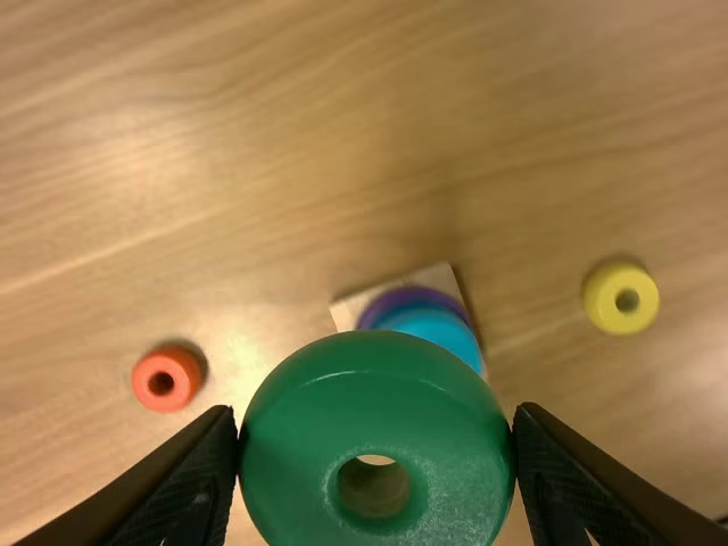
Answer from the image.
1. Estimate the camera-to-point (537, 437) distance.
7.8 centimeters
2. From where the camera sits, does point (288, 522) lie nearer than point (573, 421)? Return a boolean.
true
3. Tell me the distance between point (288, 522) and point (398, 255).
23.2 centimeters
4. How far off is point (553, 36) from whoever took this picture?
29.8 centimeters
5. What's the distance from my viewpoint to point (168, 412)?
29.2 centimeters
